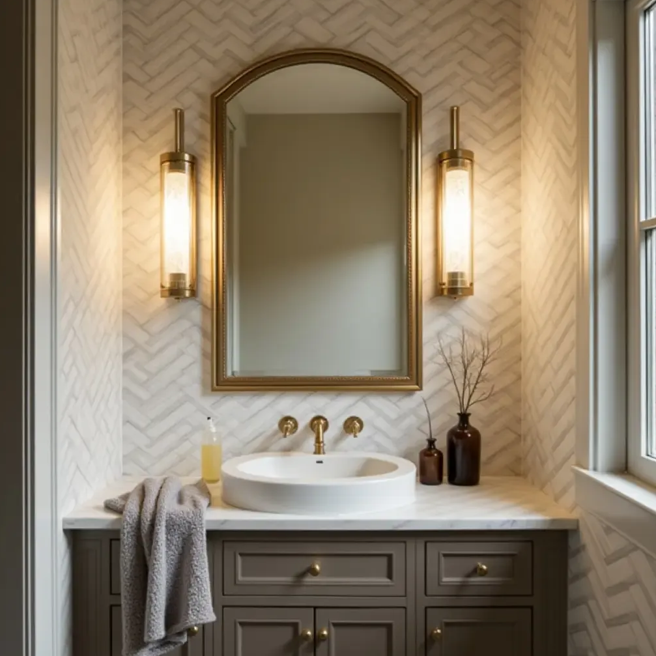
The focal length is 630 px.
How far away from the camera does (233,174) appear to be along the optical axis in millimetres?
2096

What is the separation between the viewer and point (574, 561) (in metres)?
1.62

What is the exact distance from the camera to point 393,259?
6.87 feet

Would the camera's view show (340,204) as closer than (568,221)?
No

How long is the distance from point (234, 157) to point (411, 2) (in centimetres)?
79

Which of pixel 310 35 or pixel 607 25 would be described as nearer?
pixel 607 25

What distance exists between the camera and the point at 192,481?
6.67 feet

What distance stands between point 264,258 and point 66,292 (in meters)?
0.66

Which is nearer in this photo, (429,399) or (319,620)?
(319,620)

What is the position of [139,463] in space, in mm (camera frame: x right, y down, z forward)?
(-637, 457, 2116)

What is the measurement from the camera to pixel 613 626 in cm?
143

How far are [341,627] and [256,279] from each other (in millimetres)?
1089

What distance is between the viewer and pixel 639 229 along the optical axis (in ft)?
4.91

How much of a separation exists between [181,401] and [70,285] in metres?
0.59

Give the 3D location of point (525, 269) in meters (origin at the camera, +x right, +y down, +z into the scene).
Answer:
(0.65, -0.19, 2.06)

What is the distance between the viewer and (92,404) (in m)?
1.85

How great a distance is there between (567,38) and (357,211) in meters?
0.78

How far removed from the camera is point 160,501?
1606 mm

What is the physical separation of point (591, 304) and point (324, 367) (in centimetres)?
88

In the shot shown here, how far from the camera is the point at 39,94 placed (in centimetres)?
150

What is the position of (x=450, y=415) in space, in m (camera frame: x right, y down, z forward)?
(0.41, 0.29, 2.11)
